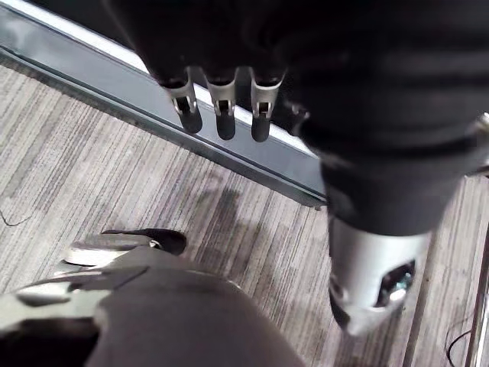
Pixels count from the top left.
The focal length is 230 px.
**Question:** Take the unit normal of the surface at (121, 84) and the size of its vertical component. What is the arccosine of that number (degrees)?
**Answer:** ~5 deg.

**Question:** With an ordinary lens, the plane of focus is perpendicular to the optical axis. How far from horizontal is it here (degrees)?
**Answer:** ~14 deg.

